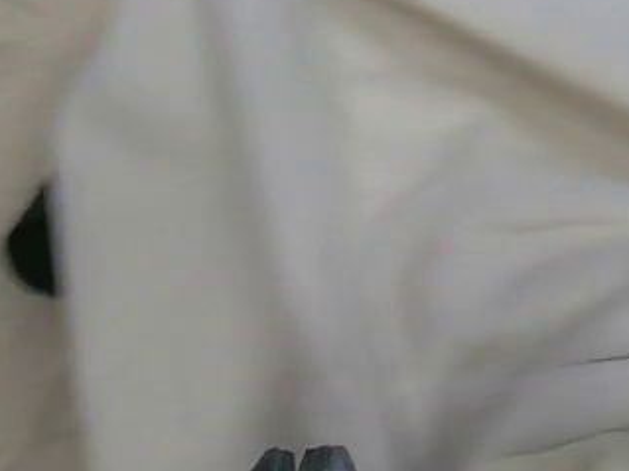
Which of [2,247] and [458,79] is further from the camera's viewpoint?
[2,247]

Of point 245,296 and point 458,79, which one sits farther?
point 458,79

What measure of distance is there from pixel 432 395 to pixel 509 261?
0.113ft

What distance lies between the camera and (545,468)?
0.17m

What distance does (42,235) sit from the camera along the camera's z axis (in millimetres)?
280

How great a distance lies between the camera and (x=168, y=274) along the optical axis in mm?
202

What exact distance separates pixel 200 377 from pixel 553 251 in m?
0.08

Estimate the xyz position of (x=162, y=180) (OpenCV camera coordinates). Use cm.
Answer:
(-3.7, -1.3, 21.3)

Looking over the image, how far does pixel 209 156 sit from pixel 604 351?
0.340 ft

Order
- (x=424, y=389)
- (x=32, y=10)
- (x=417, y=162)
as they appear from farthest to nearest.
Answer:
(x=32, y=10), (x=417, y=162), (x=424, y=389)

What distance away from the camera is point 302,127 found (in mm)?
209

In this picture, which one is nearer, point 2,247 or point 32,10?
point 2,247

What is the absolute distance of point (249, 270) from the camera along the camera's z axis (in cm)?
19.5

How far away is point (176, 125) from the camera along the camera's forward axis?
218mm

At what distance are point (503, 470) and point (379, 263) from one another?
0.176 feet

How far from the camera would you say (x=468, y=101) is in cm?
21.2

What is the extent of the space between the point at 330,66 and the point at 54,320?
121 millimetres

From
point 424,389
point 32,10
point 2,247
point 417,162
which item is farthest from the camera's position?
point 32,10

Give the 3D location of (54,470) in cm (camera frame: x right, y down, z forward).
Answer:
(-7.6, 6.9, 24.6)

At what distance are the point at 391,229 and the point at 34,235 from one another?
13.8 centimetres

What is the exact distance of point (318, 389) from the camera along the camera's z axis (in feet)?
0.58

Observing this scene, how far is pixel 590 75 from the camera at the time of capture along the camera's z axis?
0.655ft

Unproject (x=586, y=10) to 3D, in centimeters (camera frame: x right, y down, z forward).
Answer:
(7.0, -5.7, 22.0)
